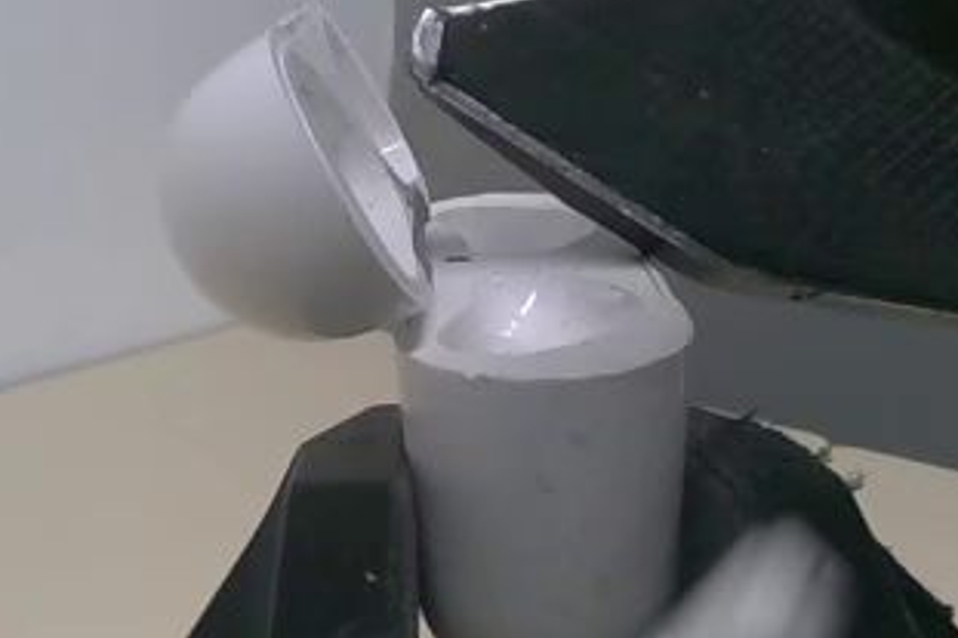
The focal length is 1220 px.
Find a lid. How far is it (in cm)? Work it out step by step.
Position in the image: (297, 204)
Edges: (226, 67), (359, 334)
Size in the image = sqrt((359 - 226)^2 + (334 - 67)^2) = 298 px
Real size ≈ 2.0 cm
Depth = focal length * real size / size in the image = 1220 * 2.0 / 298 = 8.2 cm
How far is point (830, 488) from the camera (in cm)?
7.9
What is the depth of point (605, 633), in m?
0.082
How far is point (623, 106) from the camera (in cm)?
8.5
